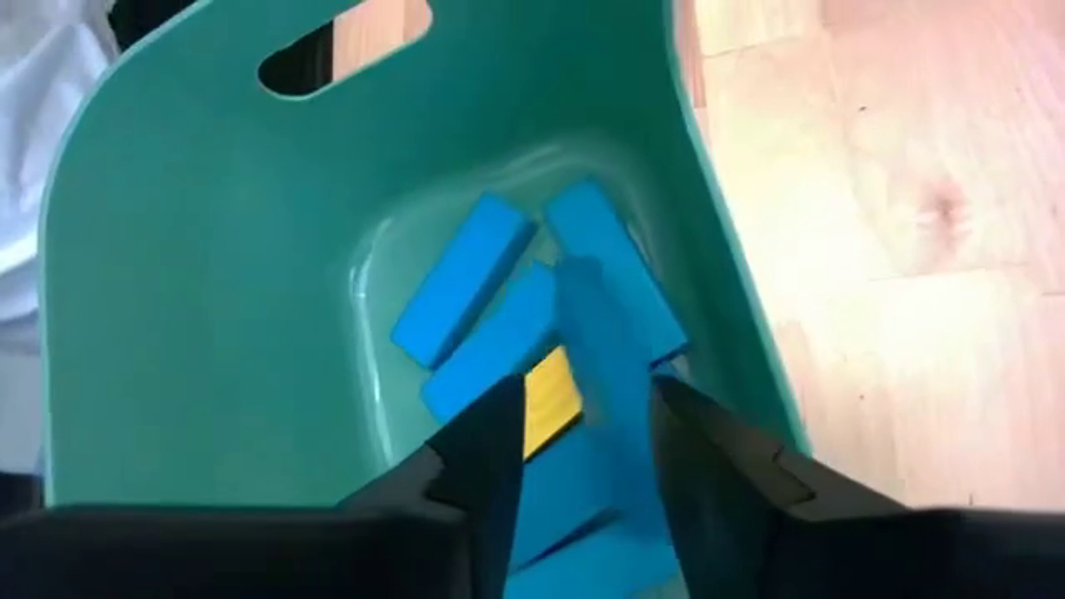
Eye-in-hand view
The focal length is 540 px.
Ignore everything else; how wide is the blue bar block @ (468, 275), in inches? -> 1.0 in
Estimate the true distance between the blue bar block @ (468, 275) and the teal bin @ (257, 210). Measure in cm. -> That's roughly 8.4 cm.
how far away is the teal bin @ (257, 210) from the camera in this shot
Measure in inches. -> 8.0 in, roughly.
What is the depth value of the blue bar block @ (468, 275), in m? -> 0.220 m, roughly.
